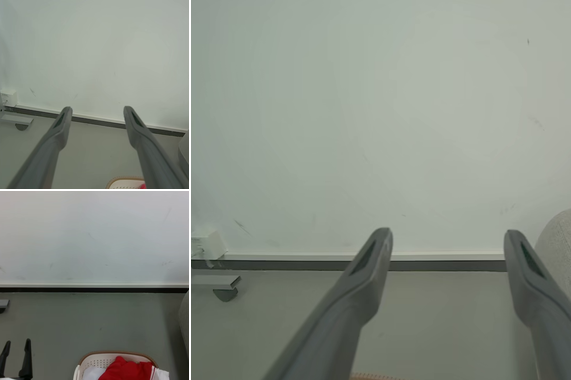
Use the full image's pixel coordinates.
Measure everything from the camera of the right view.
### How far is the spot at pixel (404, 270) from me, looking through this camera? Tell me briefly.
Looking through the camera, the spot at pixel (404, 270) is about 89.0 cm away.

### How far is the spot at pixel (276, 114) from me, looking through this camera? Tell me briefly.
Looking through the camera, the spot at pixel (276, 114) is about 81.6 cm away.

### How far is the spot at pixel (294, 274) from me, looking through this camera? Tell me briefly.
Looking through the camera, the spot at pixel (294, 274) is about 101.1 cm away.

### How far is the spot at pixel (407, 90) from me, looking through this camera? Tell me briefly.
Looking through the camera, the spot at pixel (407, 90) is about 67.7 cm away.

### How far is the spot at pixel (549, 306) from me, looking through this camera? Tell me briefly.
Looking through the camera, the spot at pixel (549, 306) is about 6.6 cm away.

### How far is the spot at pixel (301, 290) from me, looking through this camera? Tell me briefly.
Looking through the camera, the spot at pixel (301, 290) is about 92.5 cm away.

